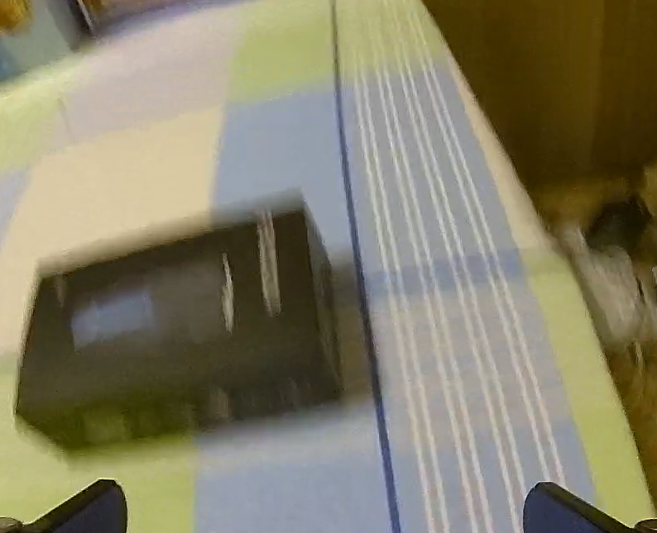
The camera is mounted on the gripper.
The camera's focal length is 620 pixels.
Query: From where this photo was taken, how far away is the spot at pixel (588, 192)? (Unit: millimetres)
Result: 683 millimetres
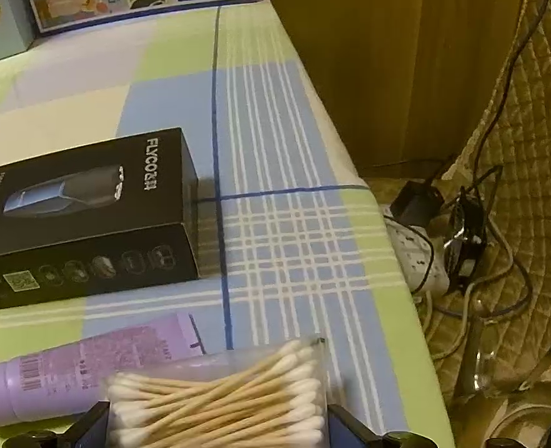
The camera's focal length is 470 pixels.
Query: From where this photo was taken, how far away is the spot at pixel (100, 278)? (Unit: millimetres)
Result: 224 millimetres
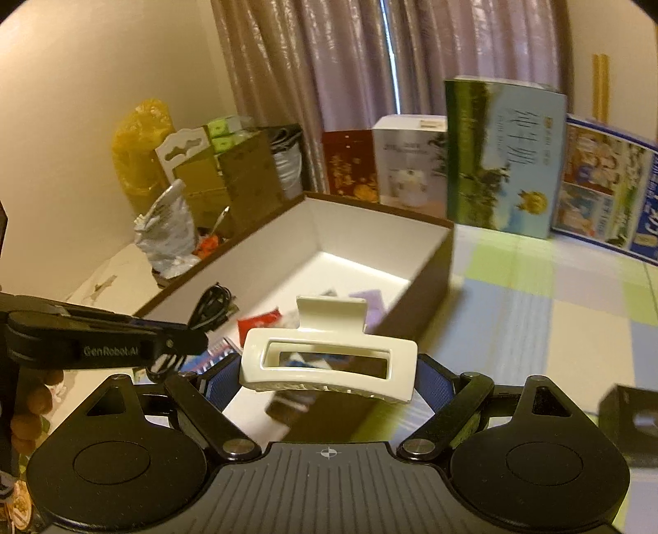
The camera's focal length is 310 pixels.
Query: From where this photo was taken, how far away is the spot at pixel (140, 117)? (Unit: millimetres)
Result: 1109 millimetres
